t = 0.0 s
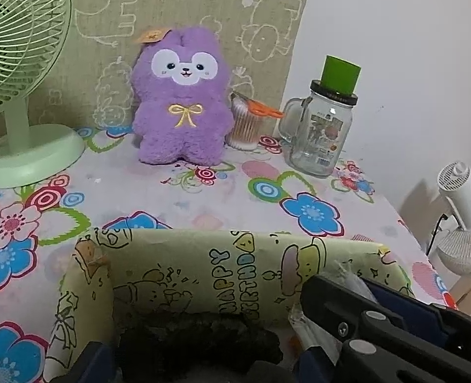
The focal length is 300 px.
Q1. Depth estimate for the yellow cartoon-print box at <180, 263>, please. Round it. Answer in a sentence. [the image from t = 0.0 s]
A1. From where the picture was taken, the yellow cartoon-print box at <180, 263> is about 16 cm away.

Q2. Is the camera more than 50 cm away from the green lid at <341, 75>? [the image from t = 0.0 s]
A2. nope

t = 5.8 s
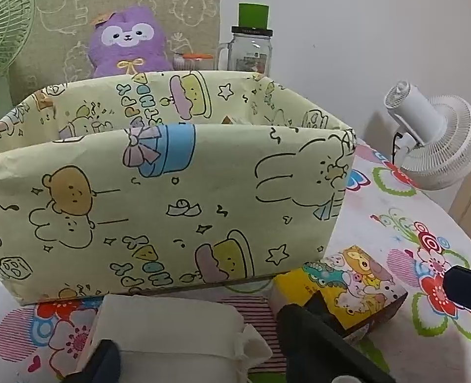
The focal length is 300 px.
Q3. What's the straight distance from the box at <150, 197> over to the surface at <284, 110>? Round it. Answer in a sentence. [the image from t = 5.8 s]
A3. The box at <150, 197> and the surface at <284, 110> sit about 12 cm from each other.

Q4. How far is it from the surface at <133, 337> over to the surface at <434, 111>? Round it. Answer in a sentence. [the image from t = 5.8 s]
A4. The surface at <133, 337> and the surface at <434, 111> are 80 cm apart.

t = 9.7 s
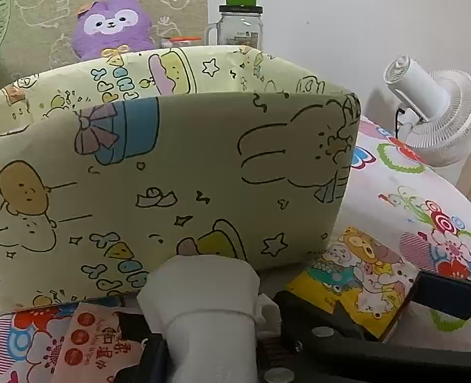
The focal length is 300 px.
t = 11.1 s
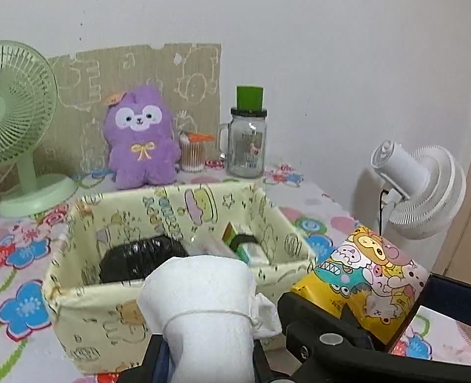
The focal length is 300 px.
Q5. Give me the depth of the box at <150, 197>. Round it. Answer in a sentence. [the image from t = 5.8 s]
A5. The picture puts the box at <150, 197> at a depth of 13 cm.

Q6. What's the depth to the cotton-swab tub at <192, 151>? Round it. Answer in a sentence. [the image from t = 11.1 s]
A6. The cotton-swab tub at <192, 151> is at a depth of 63 cm.

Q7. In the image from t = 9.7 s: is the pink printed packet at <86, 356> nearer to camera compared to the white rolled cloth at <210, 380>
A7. nope

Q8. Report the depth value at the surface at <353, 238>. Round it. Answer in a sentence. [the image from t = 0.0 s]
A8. The camera sees the surface at <353, 238> at a depth of 36 cm.

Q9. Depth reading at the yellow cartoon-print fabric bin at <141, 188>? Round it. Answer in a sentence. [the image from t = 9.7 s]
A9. From the lens, the yellow cartoon-print fabric bin at <141, 188> is about 11 cm away.

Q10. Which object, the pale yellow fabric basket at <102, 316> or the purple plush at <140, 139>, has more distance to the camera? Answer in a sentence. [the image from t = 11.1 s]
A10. For the pale yellow fabric basket at <102, 316> versus the purple plush at <140, 139>, the deeper object is the purple plush.

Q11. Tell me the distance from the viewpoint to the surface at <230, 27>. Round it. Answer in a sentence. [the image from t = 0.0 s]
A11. Measured from the camera, the surface at <230, 27> is 45 cm away.

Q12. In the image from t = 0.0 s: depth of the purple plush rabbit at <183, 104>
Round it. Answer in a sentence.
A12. The distance between the camera and the purple plush rabbit at <183, 104> comes out to 39 cm.

